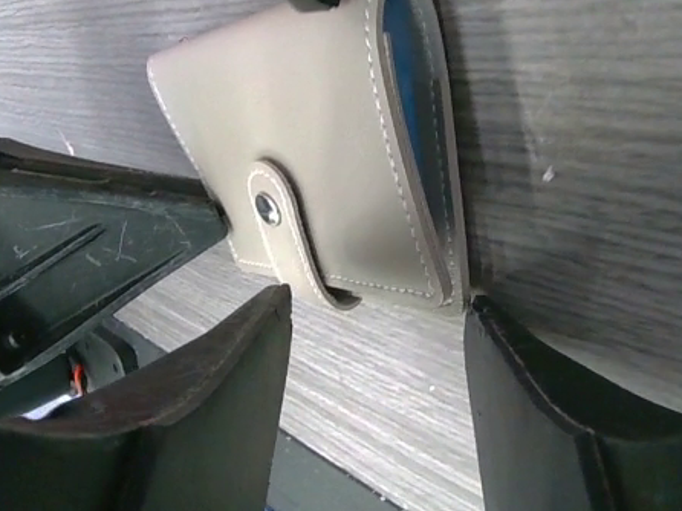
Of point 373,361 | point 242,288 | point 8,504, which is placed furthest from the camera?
point 242,288

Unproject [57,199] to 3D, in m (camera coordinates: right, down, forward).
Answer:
(-0.082, -0.016, 0.179)

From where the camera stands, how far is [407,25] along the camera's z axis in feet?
0.381

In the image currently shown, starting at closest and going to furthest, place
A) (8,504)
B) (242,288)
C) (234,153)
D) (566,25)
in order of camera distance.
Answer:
(8,504), (566,25), (234,153), (242,288)

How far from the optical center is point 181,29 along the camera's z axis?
20.3cm

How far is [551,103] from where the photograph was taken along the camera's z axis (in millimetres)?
116

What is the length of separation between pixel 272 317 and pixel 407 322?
54 millimetres

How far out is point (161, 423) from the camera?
7.1 cm

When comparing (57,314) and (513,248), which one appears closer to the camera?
(513,248)

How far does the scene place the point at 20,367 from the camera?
0.189 meters

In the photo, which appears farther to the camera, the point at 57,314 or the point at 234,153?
the point at 57,314

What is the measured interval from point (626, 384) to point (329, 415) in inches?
4.71

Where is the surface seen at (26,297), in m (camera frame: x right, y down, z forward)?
(-0.095, 0.013, 0.189)

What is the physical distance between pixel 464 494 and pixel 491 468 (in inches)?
3.02

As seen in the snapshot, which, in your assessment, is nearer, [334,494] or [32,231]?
[32,231]

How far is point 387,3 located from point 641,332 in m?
0.083

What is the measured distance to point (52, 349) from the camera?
0.627 ft

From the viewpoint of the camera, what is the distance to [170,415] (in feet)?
0.247

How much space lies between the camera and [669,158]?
0.103 m

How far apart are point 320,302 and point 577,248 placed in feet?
0.236

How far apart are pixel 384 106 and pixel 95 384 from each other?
35.4cm

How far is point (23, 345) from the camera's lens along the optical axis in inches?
7.57

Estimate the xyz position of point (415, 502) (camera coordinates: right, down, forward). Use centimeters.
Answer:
(2.5, 8.2, 20.1)
